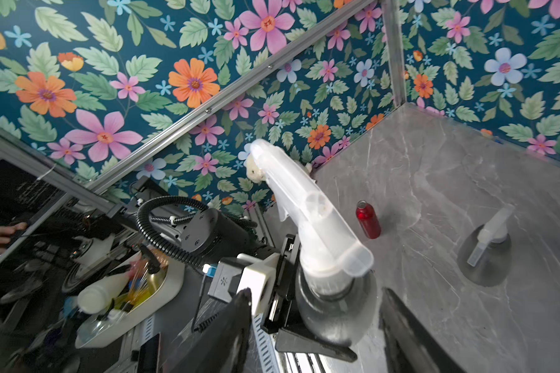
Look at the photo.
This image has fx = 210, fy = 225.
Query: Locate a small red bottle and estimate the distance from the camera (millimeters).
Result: (368, 219), 519mm
